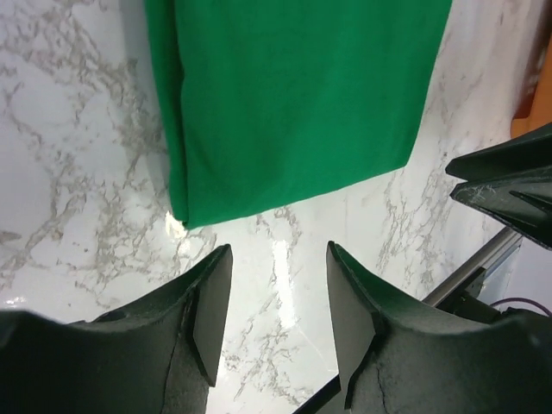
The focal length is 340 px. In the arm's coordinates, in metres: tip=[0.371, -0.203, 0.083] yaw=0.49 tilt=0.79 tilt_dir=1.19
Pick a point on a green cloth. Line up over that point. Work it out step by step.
Green cloth: pixel (296, 103)
Where the gripper would land: (219, 212)
Gap right in the picture ≈ 0.050 m
Gap up in the picture ≈ 0.055 m
Picture right, in the arm's axes = (cos(yaw), sin(yaw)) = (cos(0.49), sin(0.49)) = (0.882, 0.471)
Picture up, in the arm's axes = (-sin(yaw), cos(yaw)) = (-0.471, 0.882)
Move = gap right × picture right + gap up × picture up = 0.050 × (0.882, 0.471) + 0.055 × (-0.471, 0.882) = (0.018, 0.072) m
New position = tip + move = (0.371, -0.203) + (0.018, 0.072) = (0.389, -0.131) m
Distance to move = √(0.018² + 0.072²) = 0.074 m
Lined up before moving (within 0.02 m)? 0.074 ≥ 0.02, so no
